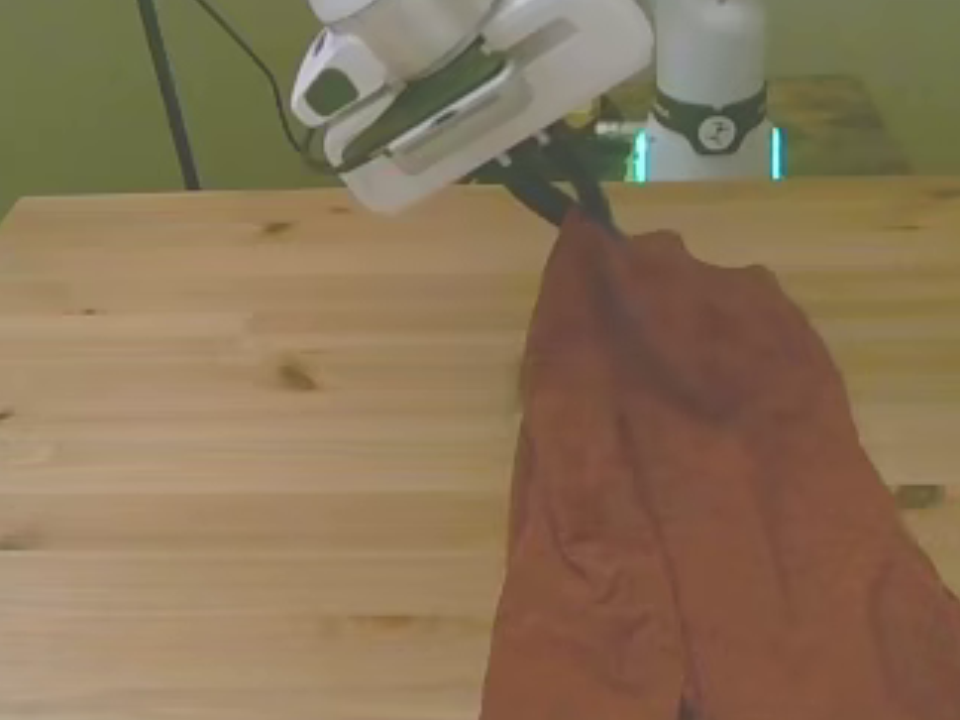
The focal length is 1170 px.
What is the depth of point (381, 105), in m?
0.657
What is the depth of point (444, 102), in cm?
67.1
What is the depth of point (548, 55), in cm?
64.9
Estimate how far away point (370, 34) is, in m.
0.614
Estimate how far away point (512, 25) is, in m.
0.638
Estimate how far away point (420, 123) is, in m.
0.677
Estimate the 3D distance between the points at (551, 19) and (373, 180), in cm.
14.8
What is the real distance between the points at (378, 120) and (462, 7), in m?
0.095
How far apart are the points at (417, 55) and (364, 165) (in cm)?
9.9
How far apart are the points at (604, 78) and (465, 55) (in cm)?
8.0
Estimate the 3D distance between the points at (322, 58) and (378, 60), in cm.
4.1
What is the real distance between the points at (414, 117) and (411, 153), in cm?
2.3
